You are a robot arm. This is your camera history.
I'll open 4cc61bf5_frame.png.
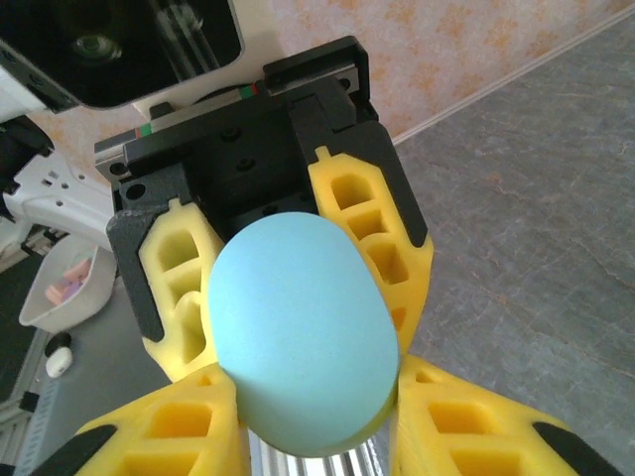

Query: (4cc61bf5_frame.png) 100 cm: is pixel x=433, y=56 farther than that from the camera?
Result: No.
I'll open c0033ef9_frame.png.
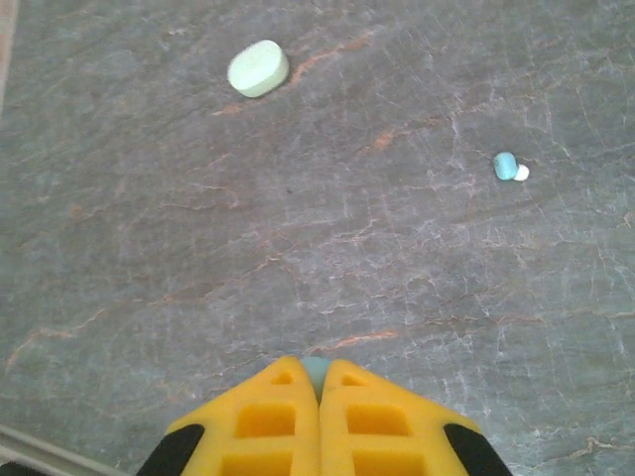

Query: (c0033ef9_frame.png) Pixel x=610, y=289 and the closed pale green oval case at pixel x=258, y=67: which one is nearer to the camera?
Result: Pixel x=610, y=289.
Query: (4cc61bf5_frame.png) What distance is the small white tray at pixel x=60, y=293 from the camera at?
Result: Roughly 75.6 cm.
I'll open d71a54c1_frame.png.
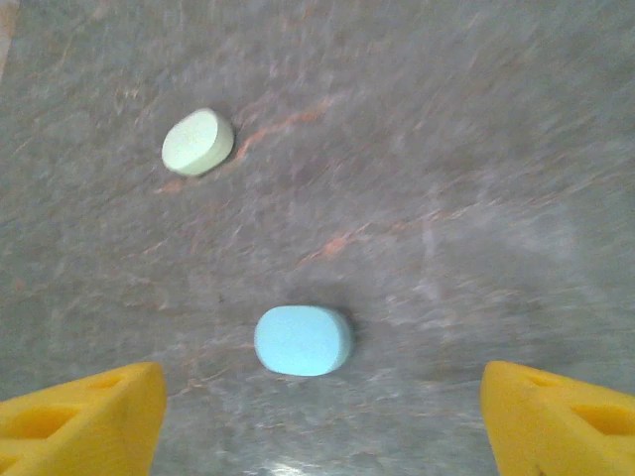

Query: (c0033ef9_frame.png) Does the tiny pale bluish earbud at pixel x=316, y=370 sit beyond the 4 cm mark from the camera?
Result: Yes.
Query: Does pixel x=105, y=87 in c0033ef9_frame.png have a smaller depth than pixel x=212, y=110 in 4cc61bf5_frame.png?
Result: No.
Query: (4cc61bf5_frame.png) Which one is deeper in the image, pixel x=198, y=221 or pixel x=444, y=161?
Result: Pixel x=444, y=161.
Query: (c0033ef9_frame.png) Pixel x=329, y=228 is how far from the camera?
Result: Roughly 35.3 cm.
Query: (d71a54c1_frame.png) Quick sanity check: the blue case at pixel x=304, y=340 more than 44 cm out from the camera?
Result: No.
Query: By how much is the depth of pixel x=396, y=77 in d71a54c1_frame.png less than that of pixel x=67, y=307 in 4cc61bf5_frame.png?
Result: 42.6 cm.
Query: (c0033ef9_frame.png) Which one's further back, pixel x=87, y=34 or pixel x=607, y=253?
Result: Pixel x=87, y=34.
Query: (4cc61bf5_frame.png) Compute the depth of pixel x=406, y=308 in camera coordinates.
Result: Roughly 10.6 cm.
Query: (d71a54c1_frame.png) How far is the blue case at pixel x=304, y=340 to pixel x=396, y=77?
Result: Roughly 17.9 cm.
